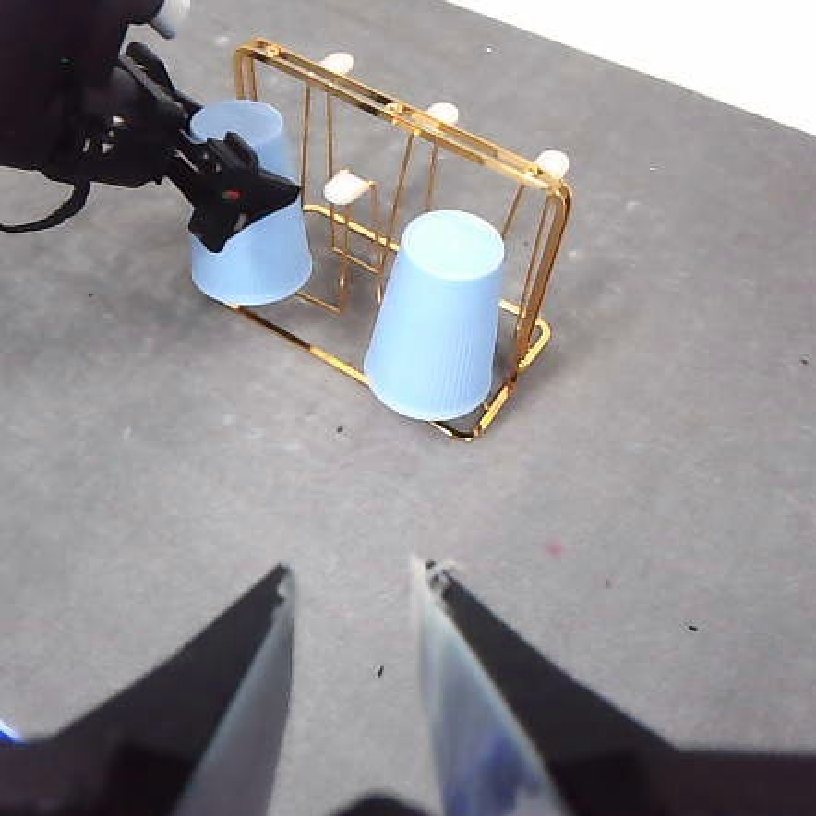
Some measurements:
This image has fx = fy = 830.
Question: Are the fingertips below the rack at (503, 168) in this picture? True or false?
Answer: True.

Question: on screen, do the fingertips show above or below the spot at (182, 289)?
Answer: Below.

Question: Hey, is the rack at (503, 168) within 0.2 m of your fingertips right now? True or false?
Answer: False.

